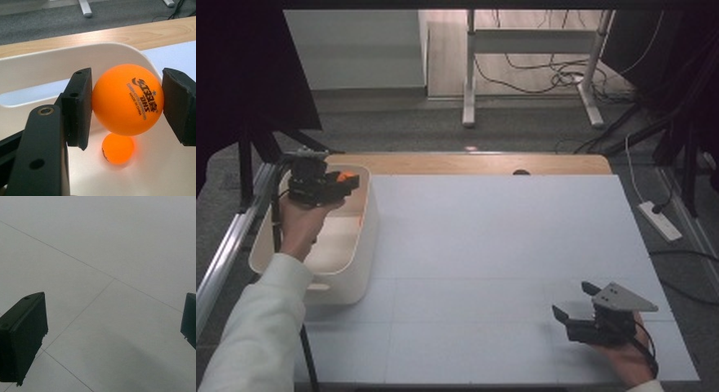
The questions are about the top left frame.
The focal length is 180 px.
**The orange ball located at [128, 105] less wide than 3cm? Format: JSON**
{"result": false}

